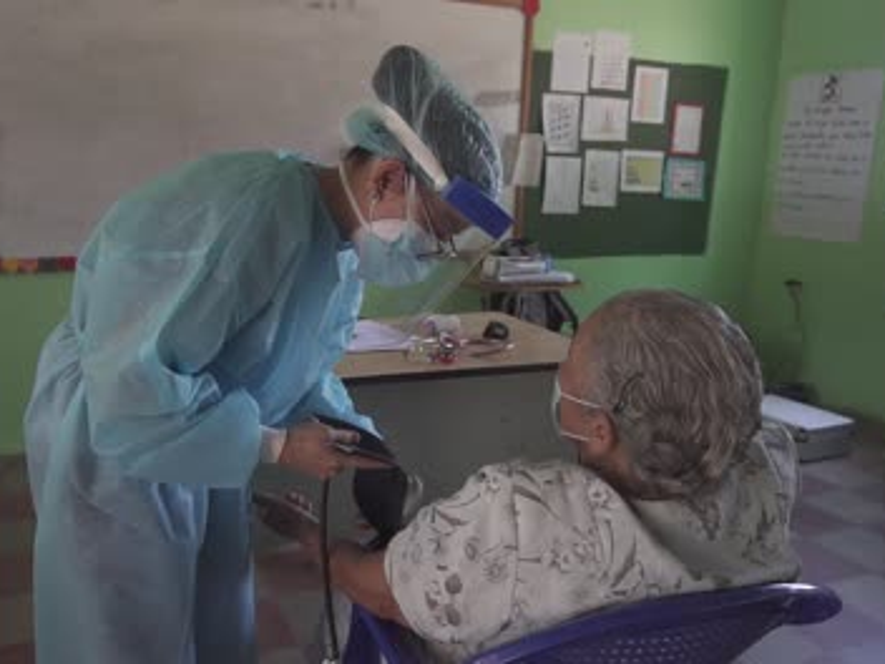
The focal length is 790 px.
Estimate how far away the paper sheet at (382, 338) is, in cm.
243.6
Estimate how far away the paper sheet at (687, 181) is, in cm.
437.9
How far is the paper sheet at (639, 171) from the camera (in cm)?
425.4
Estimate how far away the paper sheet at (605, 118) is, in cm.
407.8
